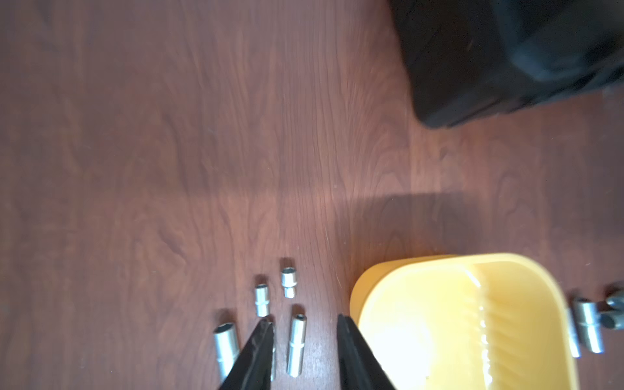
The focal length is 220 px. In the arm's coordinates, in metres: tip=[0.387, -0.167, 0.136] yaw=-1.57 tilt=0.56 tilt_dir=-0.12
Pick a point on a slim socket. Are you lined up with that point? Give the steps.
Slim socket: at (300, 321)
Going straight down, the gripper lands at: (299, 261)
Gap right in the picture ≈ 0.001 m
Gap up in the picture ≈ -0.050 m
Picture right, in the arm's axes = (cos(yaw), sin(yaw)) = (cos(-1.57), sin(-1.57)) = (0.001, -1.000)
Picture up, in the arm's axes = (-sin(yaw), cos(yaw)) = (1.000, 0.001)
Move = gap right · picture right + gap up · picture up = 0.001 · (0.001, -1.000) + (-0.050) · (1.000, 0.001) = (-0.050, -0.001) m
Goal = tip + move = (0.387, -0.167) + (-0.050, -0.001) = (0.337, -0.168) m
Distance to move = √((-0.050)² + (-0.001)²) = 0.050 m
Lined up (within 0.02 m)? 0.050 ≥ 0.02, so no
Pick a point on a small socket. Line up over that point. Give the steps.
Small socket: at (289, 272)
Going straight down, the gripper lands at: (299, 261)
Gap right in the picture ≈ -0.009 m
Gap up in the picture ≈ -0.008 m
Picture right, in the arm's axes = (cos(yaw), sin(yaw)) = (cos(-1.57), sin(-1.57)) = (0.001, -1.000)
Picture up, in the arm's axes = (-sin(yaw), cos(yaw)) = (1.000, 0.001)
Move = gap right · picture right + gap up · picture up = -0.009 · (0.001, -1.000) + (-0.008) · (1.000, 0.001) = (-0.008, 0.009) m
Goal = tip + move = (0.387, -0.167) + (-0.008, 0.009) = (0.379, -0.158) m
Distance to move = √((-0.008)² + 0.009²) = 0.012 m
Lined up already (within 0.02 m)? 0.012 < 0.02, so yes
